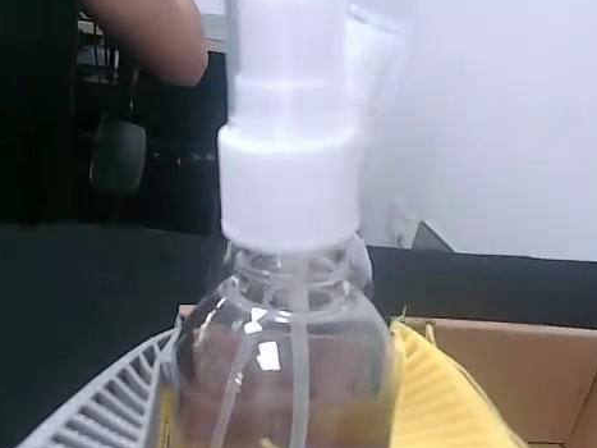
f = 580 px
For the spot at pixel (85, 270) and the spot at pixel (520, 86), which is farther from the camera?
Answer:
spot at pixel (520, 86)
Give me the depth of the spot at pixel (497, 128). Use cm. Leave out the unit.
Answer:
110.7
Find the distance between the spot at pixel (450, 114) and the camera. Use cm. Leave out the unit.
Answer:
125.4
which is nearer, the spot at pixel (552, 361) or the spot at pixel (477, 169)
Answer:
spot at pixel (552, 361)
